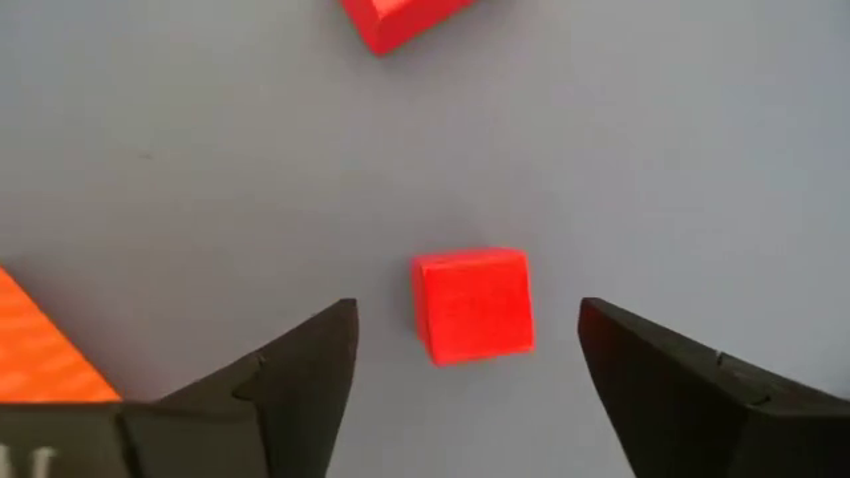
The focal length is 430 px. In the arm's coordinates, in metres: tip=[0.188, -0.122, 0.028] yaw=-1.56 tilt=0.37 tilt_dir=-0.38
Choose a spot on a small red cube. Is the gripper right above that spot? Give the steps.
Small red cube: at (470, 283)
Spot straight below the gripper: (462, 311)
Gap right in the image ~ 0.003 m
Gap up in the image ~ 0.007 m
Image right, in the arm's axes = (cos(yaw), sin(yaw)) = (cos(-1.56), sin(-1.56)) = (0.011, -1.000)
Image up, in the arm's axes = (-sin(yaw), cos(yaw)) = (1.000, 0.011)
Move = gap right * image right + gap up * image up = 0.003 * (0.011, -1.000) + 0.007 * (1.000, 0.011) = (0.007, -0.003) m
Goal = tip + move = (0.188, -0.122) + (0.007, -0.003) = (0.195, -0.125) m
Distance to move = sqrt(0.007**2 + (-0.003)**2) = 0.008 m
Lined up (within 0.02 m)? 0.008 < 0.02, so yes
